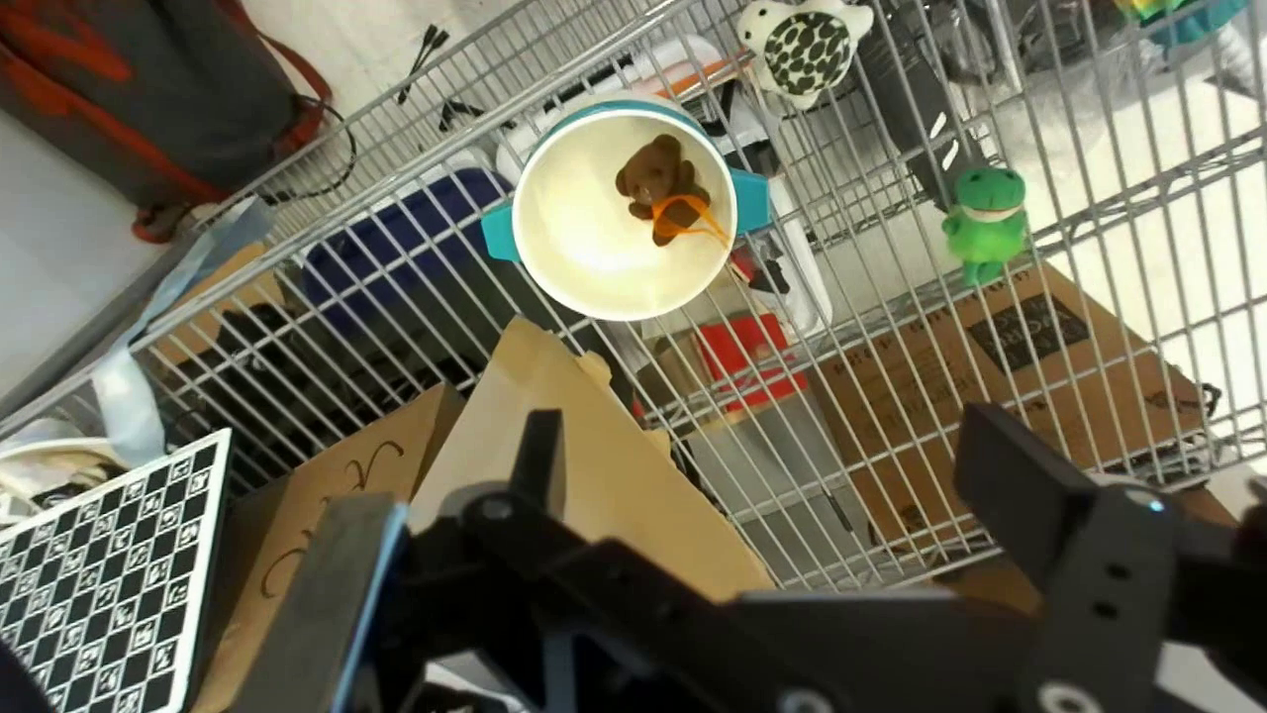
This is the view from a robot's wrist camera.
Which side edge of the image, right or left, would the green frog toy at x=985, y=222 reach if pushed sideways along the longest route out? left
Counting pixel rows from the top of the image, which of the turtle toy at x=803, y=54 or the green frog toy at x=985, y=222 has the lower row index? the turtle toy
